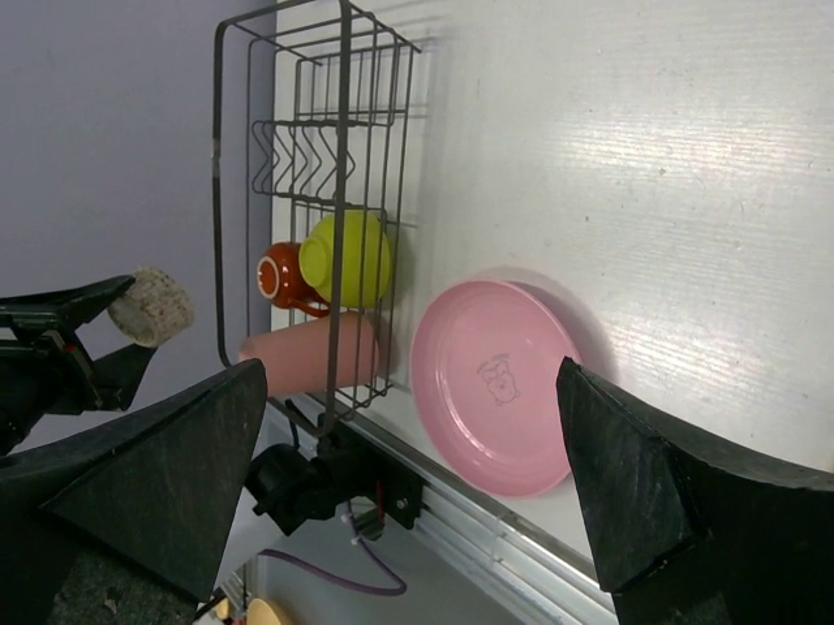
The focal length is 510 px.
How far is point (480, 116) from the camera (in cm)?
46.0
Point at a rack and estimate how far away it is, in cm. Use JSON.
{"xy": [322, 155], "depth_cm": 64.2}
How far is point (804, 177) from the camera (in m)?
0.30
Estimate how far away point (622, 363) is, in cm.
39.1
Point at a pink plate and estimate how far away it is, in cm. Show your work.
Pixel: (490, 348)
Endpoints: (483, 490), (500, 281)
Span in pixels = √((500 − 483)² + (490 − 281)²) = 210 px
True span ≈ 19.7 cm
Depth = focal length × true span ÷ span in pixels = 510 × 19.7 ÷ 210 = 47.8 cm
